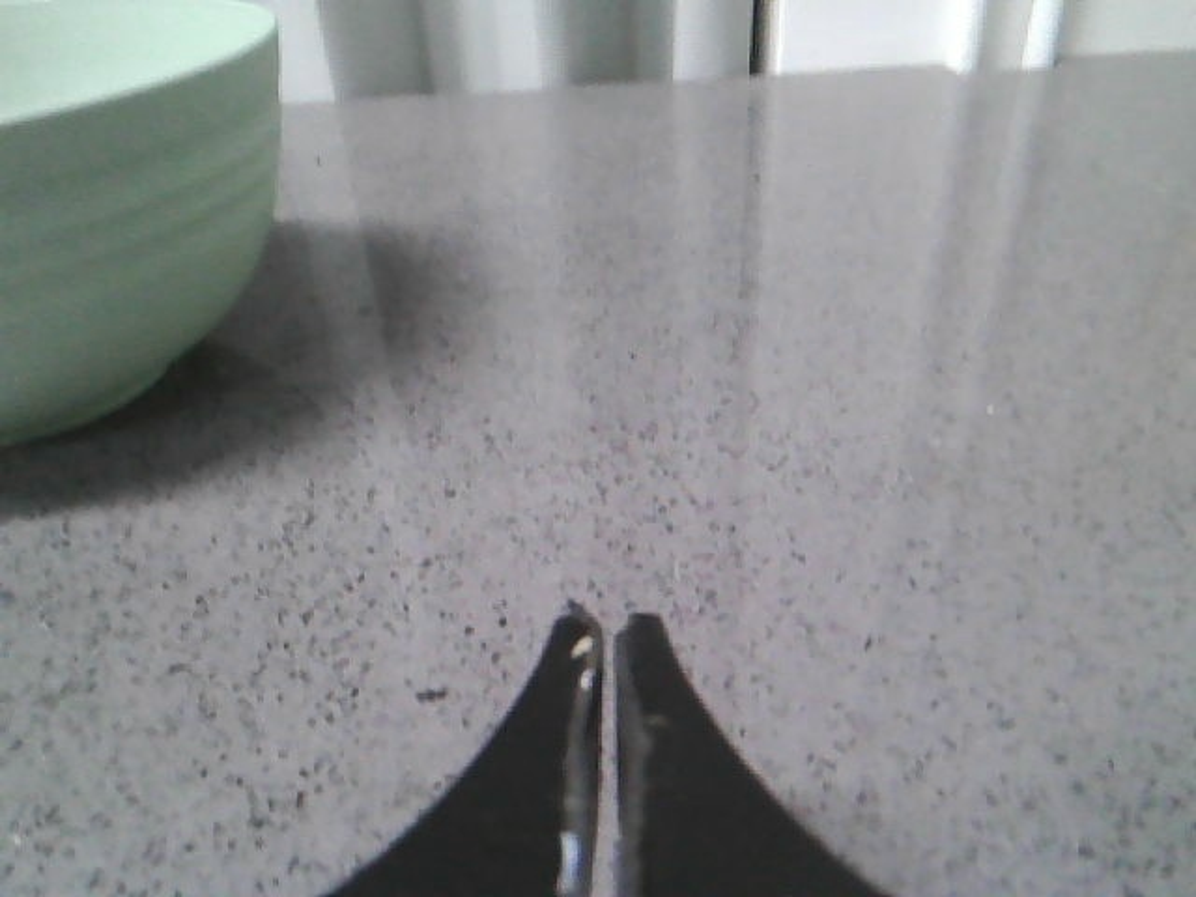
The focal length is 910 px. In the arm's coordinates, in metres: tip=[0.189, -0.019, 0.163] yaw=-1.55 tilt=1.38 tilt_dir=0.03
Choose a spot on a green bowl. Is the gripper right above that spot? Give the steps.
Green bowl: pixel (111, 204)
Where the gripper would land: below the picture
Error right in the picture ≈ -0.108 m
Error up in the picture ≈ 0.126 m
Picture right, in the arm's axes = (cos(yaw), sin(yaw)) = (cos(-1.55), sin(-1.55)) = (0.021, -1.000)
Picture up, in the arm's axes = (-sin(yaw), cos(yaw)) = (1.000, 0.021)
Move = error right × picture right + error up × picture up = -0.108 × (0.021, -1.000) + 0.126 × (1.000, 0.021) = (0.124, 0.111) m
New position = tip + move = (0.189, -0.019) + (0.124, 0.111) = (0.313, 0.092) m
Length of the move = √(0.124² + 0.111²) = 0.166 m
Lined up (within 0.02 m)? 0.166 ≥ 0.02, so no
